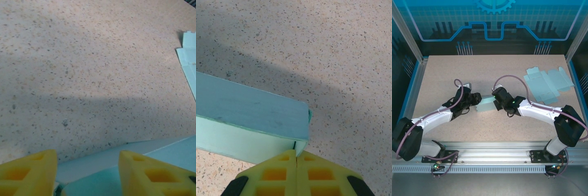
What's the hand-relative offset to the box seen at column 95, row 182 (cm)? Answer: Right: 0.5 centimetres, down: 0.8 centimetres, back: 0.9 centimetres.
